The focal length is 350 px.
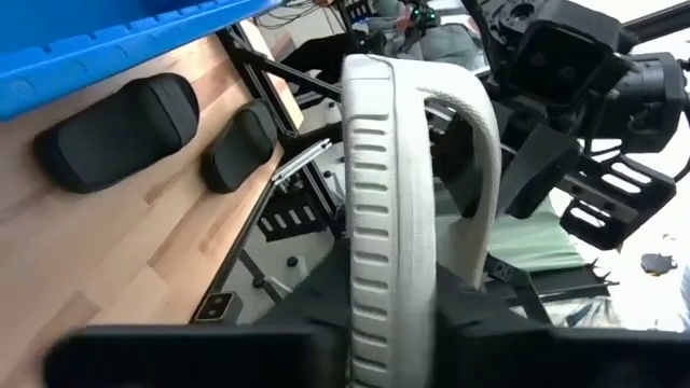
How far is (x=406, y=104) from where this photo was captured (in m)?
0.084

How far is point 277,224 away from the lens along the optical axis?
0.941m

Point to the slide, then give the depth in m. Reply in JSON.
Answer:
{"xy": [390, 162], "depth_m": 0.079}

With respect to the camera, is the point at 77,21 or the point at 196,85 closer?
the point at 77,21

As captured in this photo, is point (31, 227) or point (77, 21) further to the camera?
point (77, 21)

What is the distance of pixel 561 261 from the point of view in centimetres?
220.3

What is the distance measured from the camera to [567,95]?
0.679ft

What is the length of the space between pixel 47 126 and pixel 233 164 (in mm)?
259

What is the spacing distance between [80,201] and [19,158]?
0.205 feet

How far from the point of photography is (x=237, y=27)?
0.656 metres

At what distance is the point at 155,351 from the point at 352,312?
0.044m

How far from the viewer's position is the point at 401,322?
7.0 cm

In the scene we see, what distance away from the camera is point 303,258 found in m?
2.617

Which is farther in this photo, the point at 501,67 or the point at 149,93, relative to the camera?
the point at 149,93

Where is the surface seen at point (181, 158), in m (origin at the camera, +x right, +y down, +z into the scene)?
(-0.244, -0.056, 0.514)

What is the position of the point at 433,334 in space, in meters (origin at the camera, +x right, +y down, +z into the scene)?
(0.017, 0.027, 0.068)

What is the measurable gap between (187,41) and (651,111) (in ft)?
1.128

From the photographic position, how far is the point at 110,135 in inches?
15.23
